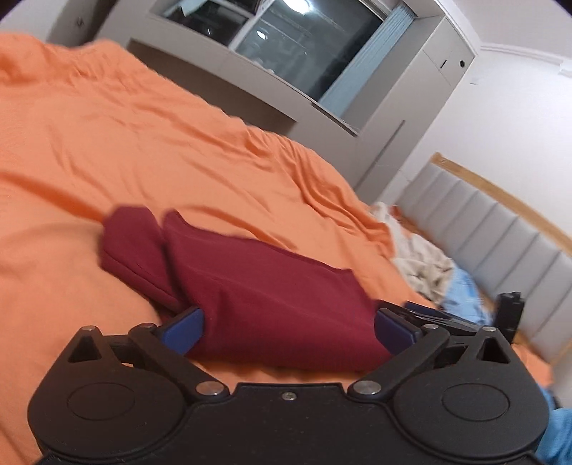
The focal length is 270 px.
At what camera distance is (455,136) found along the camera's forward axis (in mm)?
1778

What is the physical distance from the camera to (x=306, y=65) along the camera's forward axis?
2307 millimetres

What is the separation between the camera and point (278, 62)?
222.2cm

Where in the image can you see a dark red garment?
[257,286]

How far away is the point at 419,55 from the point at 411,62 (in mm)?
123

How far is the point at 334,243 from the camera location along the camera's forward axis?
73.7 centimetres

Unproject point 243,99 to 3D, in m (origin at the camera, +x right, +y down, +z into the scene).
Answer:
(-0.333, -1.053, 1.701)

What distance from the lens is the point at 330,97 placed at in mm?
2150

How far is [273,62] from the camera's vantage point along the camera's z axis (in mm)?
2204

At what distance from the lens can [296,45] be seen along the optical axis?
215.2 centimetres

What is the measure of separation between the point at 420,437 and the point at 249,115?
80.80 inches

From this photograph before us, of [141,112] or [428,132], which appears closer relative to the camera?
[141,112]

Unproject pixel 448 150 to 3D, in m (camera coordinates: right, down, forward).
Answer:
(1.301, -0.788, 1.808)

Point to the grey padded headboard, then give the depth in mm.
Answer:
(501, 233), 1069 mm

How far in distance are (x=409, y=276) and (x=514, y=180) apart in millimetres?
1244

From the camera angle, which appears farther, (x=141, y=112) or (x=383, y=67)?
(x=383, y=67)

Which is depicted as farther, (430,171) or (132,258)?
(430,171)

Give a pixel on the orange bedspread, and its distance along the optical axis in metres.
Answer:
(125, 143), 0.458 metres

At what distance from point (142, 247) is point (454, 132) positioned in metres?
2.38

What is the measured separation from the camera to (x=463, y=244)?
4.084ft
